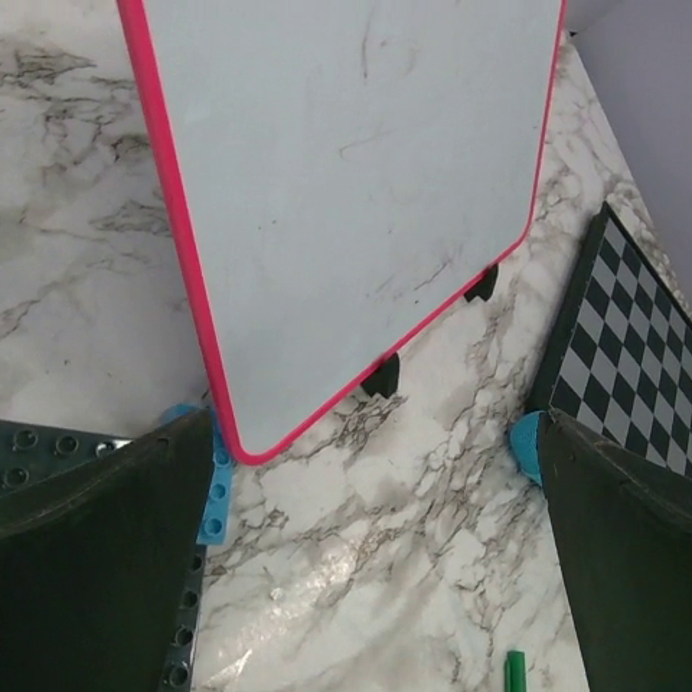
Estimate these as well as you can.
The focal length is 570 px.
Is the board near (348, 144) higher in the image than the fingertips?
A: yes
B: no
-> A: yes
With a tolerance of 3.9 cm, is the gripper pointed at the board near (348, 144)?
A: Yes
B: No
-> A: Yes
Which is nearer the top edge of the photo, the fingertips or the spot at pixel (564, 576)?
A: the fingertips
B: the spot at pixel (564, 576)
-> A: the fingertips
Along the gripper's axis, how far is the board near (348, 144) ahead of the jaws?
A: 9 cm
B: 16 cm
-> B: 16 cm
